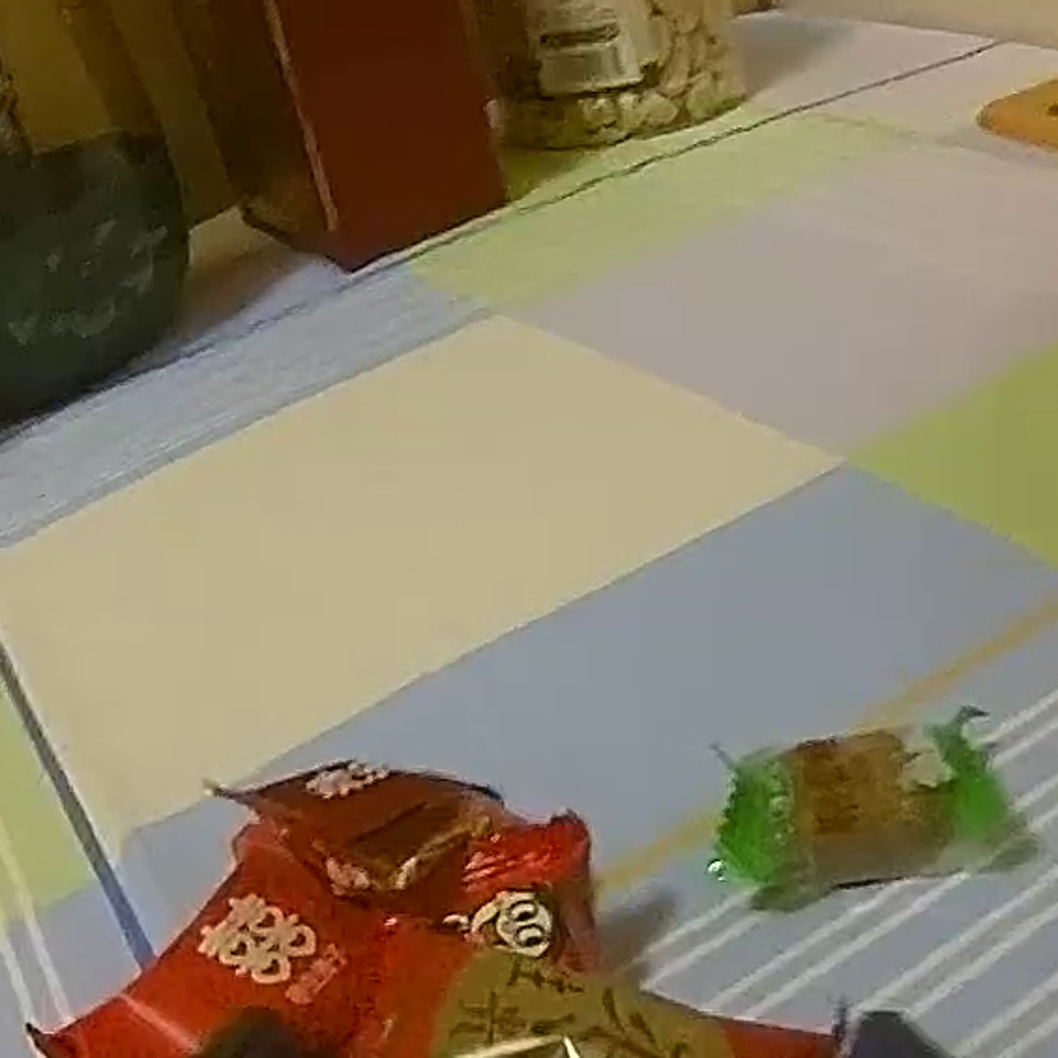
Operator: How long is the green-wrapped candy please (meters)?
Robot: 0.04 m
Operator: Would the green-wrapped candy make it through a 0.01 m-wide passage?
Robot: No
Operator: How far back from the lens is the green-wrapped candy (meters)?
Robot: 0.20 m
